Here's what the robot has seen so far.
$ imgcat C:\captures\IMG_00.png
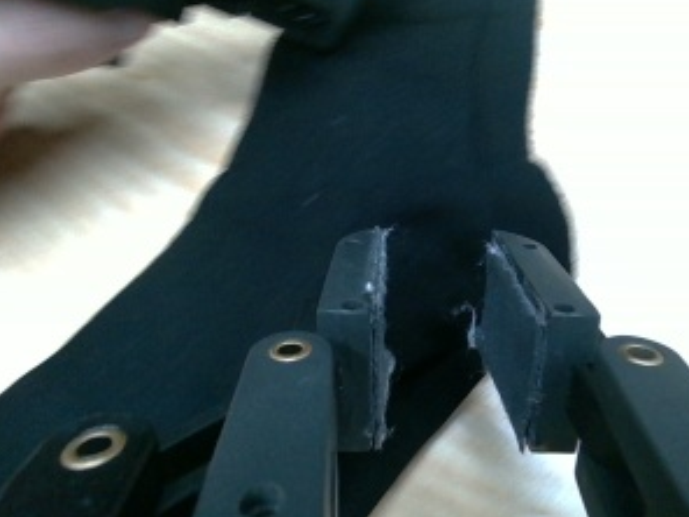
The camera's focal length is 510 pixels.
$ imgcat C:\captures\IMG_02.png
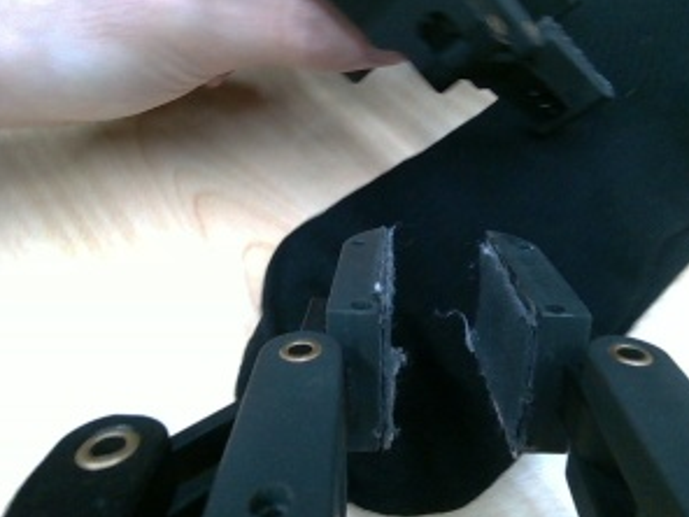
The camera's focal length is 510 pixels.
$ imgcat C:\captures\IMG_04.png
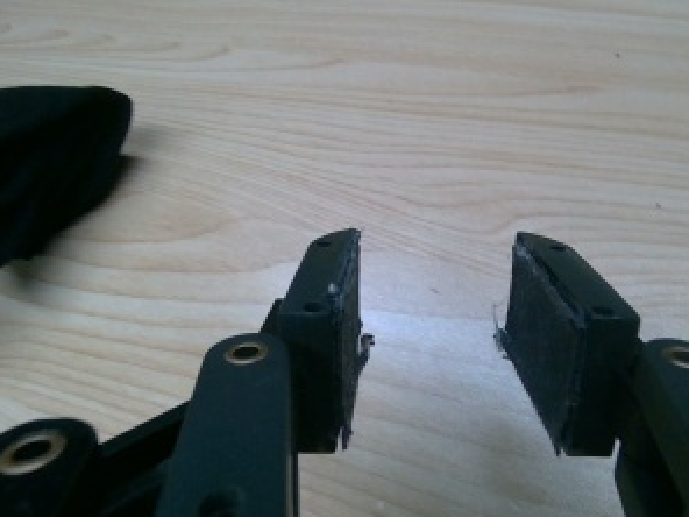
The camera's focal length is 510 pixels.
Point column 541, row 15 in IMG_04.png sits 0.22 metres from the camera.
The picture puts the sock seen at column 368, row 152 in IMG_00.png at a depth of 0.16 metres.
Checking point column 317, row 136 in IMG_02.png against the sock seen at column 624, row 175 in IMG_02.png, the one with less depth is the sock seen at column 624, row 175 in IMG_02.png.
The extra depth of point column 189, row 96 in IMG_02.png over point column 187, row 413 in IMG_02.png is 0.07 metres.
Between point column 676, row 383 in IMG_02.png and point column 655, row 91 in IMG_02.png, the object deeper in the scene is point column 655, row 91 in IMG_02.png.
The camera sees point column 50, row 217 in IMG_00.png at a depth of 0.17 metres.
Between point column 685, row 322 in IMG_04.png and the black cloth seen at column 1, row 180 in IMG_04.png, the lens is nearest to point column 685, row 322 in IMG_04.png.
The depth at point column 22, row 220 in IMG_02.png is 0.18 metres.
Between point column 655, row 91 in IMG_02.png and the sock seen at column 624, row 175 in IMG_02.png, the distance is 0.04 metres.
